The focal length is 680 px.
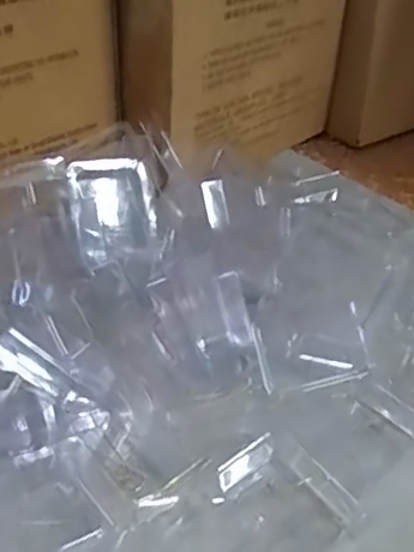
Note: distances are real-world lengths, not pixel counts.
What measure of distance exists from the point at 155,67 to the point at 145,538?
1.354 ft

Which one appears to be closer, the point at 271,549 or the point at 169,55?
the point at 271,549

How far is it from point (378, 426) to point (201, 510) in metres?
0.139

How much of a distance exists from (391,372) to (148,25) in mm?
375

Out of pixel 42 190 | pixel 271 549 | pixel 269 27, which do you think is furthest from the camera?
pixel 269 27

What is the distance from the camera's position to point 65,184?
0.599 meters

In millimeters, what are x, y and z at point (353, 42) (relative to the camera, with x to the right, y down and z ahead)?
(175, -280, 789)

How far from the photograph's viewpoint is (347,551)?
411mm

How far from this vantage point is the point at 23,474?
0.439 m

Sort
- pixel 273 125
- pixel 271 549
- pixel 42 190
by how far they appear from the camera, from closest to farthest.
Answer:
pixel 271 549, pixel 42 190, pixel 273 125

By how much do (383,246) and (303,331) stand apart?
0.153 meters

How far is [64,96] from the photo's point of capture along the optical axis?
63.4 centimetres

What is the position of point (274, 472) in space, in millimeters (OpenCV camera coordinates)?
(43, 125, 448)

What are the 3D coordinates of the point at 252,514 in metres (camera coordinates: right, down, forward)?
(0.028, 0.143, 0.426)

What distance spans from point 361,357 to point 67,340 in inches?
8.62

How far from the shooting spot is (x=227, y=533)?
0.417 meters

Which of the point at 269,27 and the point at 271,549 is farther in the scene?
the point at 269,27

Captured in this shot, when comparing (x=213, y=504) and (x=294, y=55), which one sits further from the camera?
(x=294, y=55)

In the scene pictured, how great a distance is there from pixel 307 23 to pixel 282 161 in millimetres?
159

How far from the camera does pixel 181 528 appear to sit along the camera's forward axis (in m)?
0.419

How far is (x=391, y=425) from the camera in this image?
0.482 meters

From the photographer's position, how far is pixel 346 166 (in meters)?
0.841

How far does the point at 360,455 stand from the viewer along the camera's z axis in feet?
1.519
